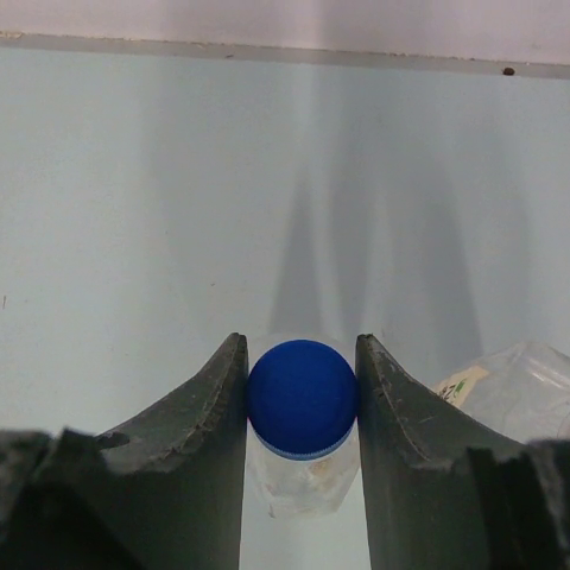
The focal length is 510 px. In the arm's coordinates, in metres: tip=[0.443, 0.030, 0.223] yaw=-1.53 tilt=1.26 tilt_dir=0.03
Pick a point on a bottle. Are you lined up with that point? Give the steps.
Bottle: pixel (303, 451)
Spot straight below the gripper: (303, 347)
Error right in the image ~ 0.000 m
Error up in the image ~ -0.030 m
Image right, in the arm's axes = (cos(yaw), sin(yaw)) = (cos(-1.53), sin(-1.53)) = (0.041, -0.999)
Image up, in the arm's axes = (-sin(yaw), cos(yaw)) = (0.999, 0.041)
Move = error right * image right + error up * image up = 0.000 * (0.041, -0.999) + (-0.030) * (0.999, 0.041) = (-0.030, -0.001) m
Target = tip + move = (0.443, 0.030) + (-0.030, -0.001) = (0.413, 0.029) m
Length of the move = sqrt((-0.030)**2 + (-0.001)**2) = 0.030 m
Lined up (within 0.02 m)? 0.030 >= 0.02, so no
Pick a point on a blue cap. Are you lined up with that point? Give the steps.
Blue cap: pixel (303, 382)
Spot straight below the gripper: (303, 347)
Error right in the image ~ -0.001 m
Error up in the image ~ -0.014 m
Image right, in the arm's axes = (cos(yaw), sin(yaw)) = (cos(-1.53), sin(-1.53)) = (0.041, -0.999)
Image up, in the arm's axes = (-sin(yaw), cos(yaw)) = (0.999, 0.041)
Move = error right * image right + error up * image up = -0.001 * (0.041, -0.999) + (-0.014) * (0.999, 0.041) = (-0.014, 0.000) m
Target = tip + move = (0.443, 0.030) + (-0.014, 0.000) = (0.429, 0.030) m
Length of the move = sqrt((-0.014)**2 + 0.000**2) = 0.014 m
Lined up (within 0.02 m)? 0.014 < 0.02, so yes
